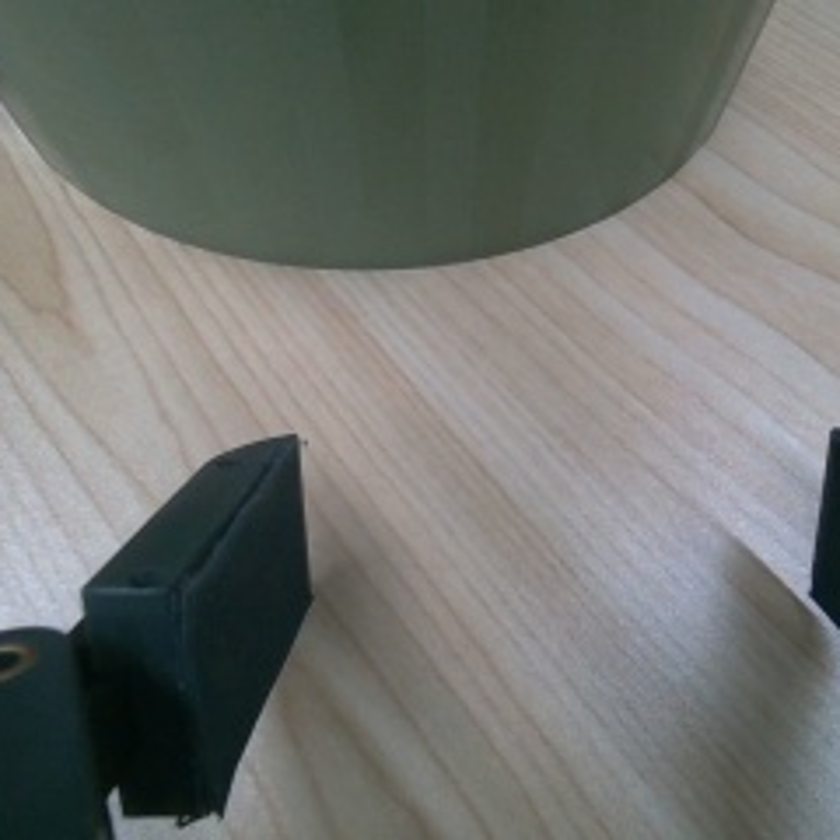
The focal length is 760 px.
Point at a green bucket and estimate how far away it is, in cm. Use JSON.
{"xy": [313, 131], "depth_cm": 10.6}
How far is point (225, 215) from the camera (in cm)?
12.4
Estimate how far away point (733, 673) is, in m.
0.101
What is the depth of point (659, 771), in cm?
9.4
